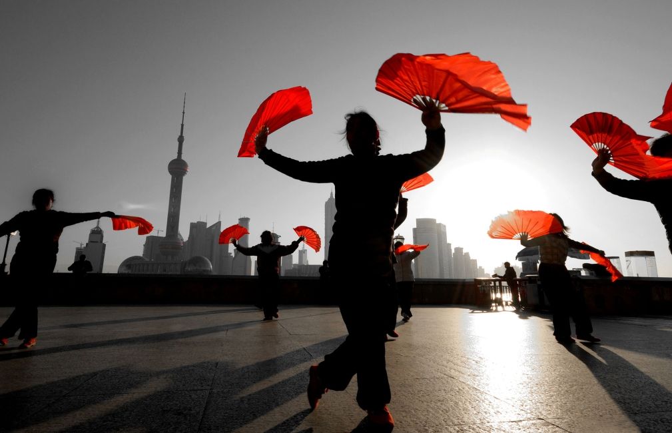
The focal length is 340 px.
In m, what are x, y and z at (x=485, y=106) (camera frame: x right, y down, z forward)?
(0.87, -0.64, 2.01)

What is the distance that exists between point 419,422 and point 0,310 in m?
12.6

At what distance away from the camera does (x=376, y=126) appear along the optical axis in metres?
2.28

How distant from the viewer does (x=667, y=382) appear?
277 cm

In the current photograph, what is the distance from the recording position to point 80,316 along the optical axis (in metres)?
8.14

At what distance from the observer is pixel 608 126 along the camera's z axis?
336cm

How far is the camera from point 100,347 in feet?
13.4

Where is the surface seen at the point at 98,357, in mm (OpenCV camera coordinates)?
(-2423, 1440, 3512)

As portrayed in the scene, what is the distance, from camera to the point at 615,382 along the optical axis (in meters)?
2.76

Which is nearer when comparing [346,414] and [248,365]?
[346,414]

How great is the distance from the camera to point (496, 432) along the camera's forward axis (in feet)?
5.58

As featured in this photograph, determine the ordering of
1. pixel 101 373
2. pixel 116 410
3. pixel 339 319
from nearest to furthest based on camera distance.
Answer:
pixel 116 410
pixel 101 373
pixel 339 319

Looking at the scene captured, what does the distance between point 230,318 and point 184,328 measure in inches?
69.1

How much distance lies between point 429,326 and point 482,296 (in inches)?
334

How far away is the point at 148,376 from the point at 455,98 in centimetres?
306

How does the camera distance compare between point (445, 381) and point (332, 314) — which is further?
point (332, 314)

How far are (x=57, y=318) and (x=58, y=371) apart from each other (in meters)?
5.90

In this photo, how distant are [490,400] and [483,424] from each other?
0.49m

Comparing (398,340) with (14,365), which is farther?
(398,340)

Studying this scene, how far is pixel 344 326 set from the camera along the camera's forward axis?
641 cm

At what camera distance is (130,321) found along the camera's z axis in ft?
22.8

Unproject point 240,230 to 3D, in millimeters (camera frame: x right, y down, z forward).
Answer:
(-2036, 292, 7344)

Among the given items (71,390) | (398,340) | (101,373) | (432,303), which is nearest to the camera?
(71,390)
